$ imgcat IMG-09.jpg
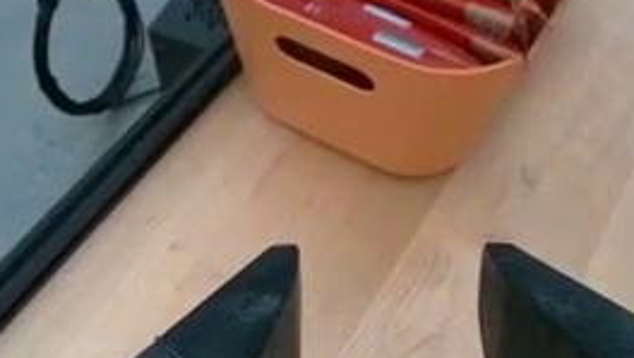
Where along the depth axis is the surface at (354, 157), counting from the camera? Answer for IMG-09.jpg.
48.2 centimeters
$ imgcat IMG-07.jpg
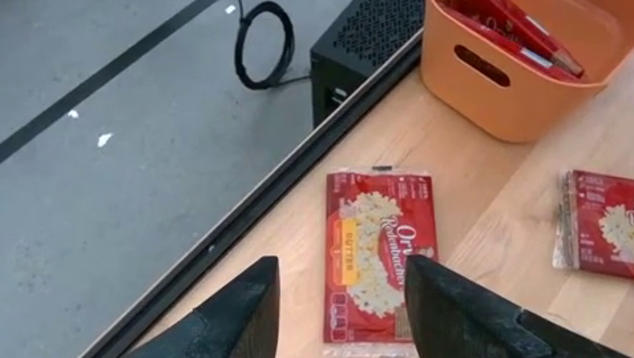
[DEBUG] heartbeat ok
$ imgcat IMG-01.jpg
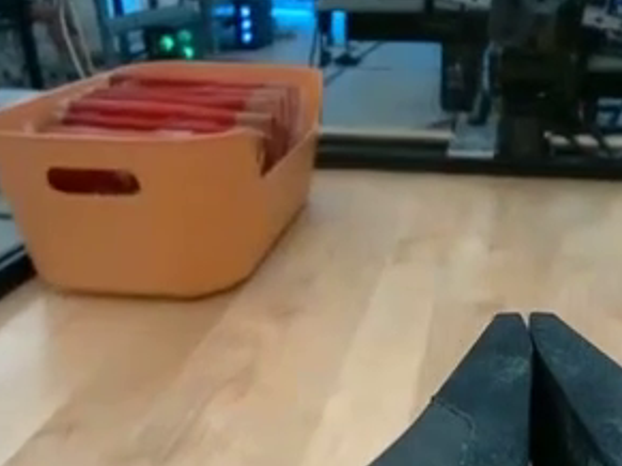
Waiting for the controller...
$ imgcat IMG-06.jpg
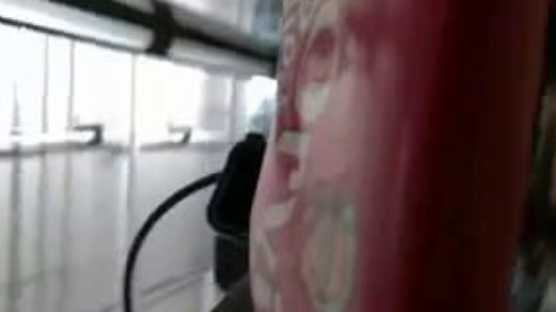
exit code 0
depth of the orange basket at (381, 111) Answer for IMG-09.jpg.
41.3 centimeters
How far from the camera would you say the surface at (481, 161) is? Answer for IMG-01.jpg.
72.4 centimeters
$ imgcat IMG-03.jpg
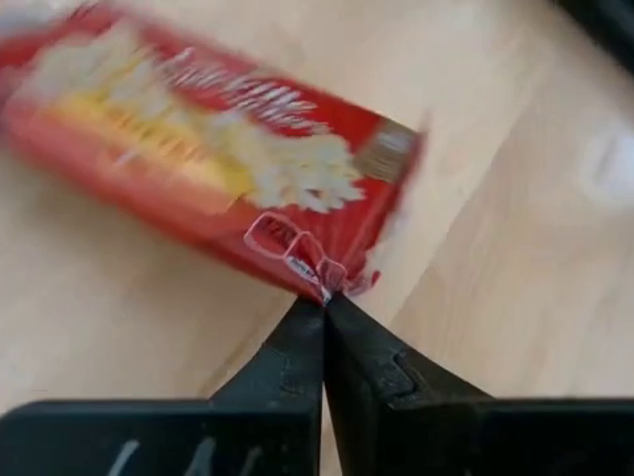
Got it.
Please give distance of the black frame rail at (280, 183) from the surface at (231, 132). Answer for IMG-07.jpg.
108.2 centimeters
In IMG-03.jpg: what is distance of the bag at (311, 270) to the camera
9.9 centimeters
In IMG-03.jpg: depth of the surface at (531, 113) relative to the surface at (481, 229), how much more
4.5 centimeters
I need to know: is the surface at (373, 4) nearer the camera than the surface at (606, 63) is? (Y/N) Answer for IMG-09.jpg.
Y
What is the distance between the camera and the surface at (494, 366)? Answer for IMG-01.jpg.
8.2 centimeters
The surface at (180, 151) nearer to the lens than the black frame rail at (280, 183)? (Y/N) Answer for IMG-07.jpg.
N
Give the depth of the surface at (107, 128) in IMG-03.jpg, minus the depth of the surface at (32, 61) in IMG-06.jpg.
-259.5 centimeters
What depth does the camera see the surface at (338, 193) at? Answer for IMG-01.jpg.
70.1 centimeters
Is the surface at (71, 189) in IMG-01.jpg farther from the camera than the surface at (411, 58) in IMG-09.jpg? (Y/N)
Y
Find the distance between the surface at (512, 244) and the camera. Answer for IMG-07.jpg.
40.6 centimeters
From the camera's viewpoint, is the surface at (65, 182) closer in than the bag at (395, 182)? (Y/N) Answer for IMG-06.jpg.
N
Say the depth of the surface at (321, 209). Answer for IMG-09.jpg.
46.1 centimeters
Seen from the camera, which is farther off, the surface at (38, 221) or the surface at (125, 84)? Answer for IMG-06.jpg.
the surface at (125, 84)
